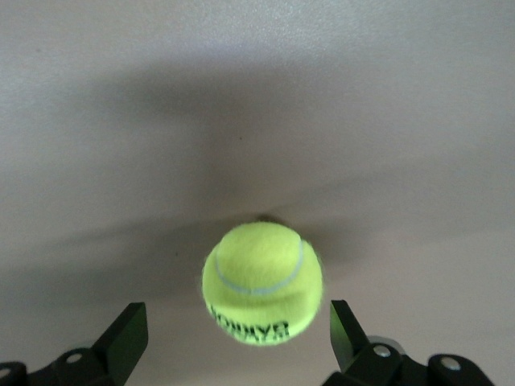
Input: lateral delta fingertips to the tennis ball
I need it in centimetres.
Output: right: 1.2
